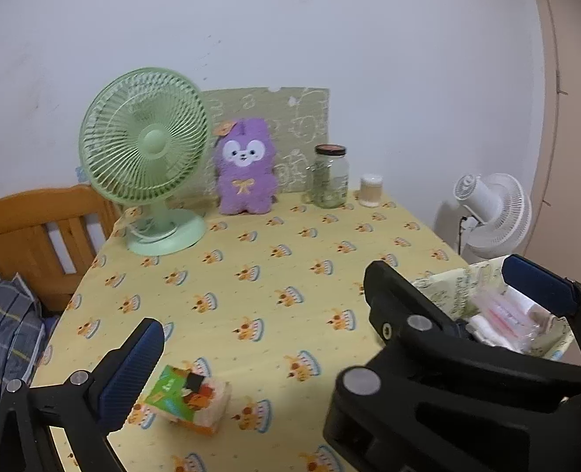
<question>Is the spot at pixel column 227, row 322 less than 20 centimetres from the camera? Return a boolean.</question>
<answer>false</answer>
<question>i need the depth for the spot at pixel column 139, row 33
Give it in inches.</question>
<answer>16.8 inches</answer>
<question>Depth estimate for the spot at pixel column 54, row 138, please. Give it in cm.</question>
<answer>47.6 centimetres</answer>
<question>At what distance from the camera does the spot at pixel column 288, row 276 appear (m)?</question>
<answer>0.407 metres</answer>
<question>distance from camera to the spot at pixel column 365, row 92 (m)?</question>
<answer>0.621 metres</answer>
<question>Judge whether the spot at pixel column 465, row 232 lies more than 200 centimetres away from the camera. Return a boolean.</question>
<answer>false</answer>
